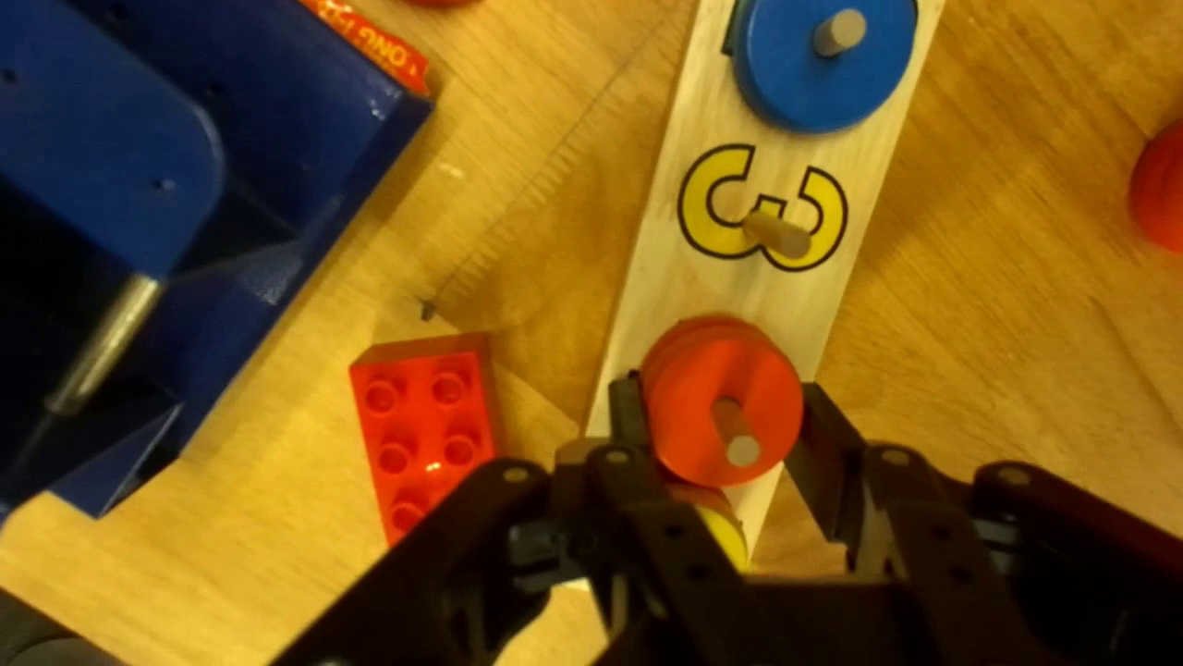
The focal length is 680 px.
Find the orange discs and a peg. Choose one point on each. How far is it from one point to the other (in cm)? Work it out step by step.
Orange discs: pixel (696, 402), depth: about 15.6 cm
Peg: pixel (742, 450), depth: about 14.7 cm
Gap across the image: about 1.3 cm
Depth gap = 15.6 - 14.7 = 0.9 cm
Straight-line distance = sqrt(gap across the image^2 + depth gap^2) = sqrt(1.3^2 + 0.9^2) = 1.6 cm
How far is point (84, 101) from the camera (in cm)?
8.8
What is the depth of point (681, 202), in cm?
16.1
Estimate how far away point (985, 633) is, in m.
0.076
